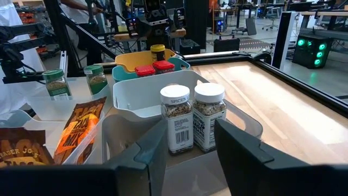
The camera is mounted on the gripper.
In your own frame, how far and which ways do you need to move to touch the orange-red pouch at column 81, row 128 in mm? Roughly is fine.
159 mm left, then 91 mm down, then 152 mm forward.
